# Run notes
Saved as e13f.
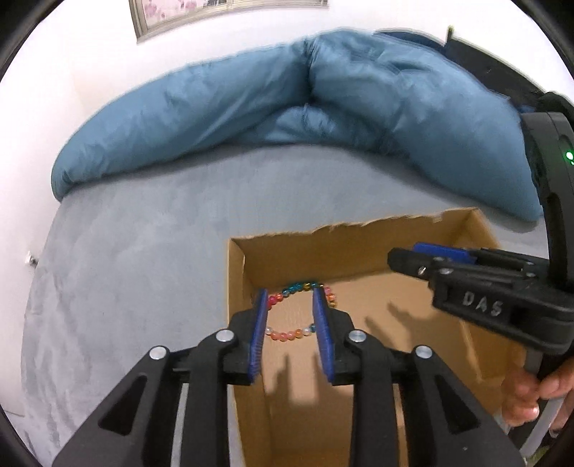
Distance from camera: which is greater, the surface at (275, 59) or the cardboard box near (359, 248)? surface at (275, 59)
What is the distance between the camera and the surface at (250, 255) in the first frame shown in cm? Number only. 20.6
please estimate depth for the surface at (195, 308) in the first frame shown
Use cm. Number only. 26.1
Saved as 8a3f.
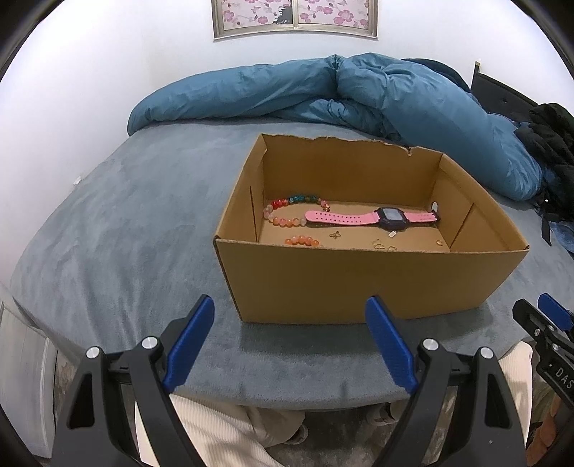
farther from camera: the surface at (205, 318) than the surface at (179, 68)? No
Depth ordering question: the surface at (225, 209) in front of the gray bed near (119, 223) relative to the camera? Yes
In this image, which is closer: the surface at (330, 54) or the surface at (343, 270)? surface at (343, 270)
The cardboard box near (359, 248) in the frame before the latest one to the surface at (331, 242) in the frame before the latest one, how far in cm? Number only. 3.6
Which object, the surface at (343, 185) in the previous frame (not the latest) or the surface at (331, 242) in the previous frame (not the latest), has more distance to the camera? surface at (343, 185) in the previous frame (not the latest)
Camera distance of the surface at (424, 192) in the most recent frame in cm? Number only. 31.7
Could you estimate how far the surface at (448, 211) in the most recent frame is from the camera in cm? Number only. 27.2
